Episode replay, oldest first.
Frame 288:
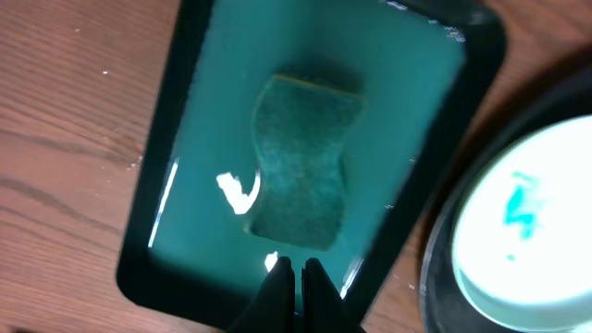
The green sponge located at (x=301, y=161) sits 212 millimeters from the camera.
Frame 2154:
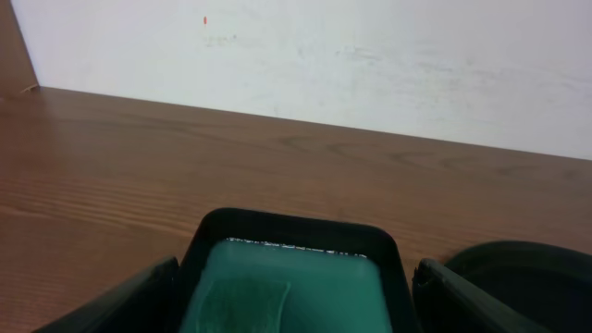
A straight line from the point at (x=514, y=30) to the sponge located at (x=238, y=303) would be 598 millimeters long.
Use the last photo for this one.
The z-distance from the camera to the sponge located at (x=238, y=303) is 246 millimeters.
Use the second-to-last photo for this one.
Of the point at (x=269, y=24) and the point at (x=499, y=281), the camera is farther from the point at (x=499, y=281).
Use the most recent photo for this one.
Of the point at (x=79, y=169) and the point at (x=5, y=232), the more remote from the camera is the point at (x=79, y=169).
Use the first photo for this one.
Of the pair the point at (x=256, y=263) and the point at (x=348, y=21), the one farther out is the point at (x=256, y=263).
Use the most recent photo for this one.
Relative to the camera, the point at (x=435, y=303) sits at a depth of 82 millimeters.
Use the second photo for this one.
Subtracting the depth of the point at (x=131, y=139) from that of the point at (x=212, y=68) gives 83 millimeters.
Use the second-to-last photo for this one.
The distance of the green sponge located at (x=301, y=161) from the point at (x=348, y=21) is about 101 millimeters.
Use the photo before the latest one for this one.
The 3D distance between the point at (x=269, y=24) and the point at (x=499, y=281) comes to 285 millimeters.
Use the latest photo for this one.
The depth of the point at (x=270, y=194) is 398 millimeters.
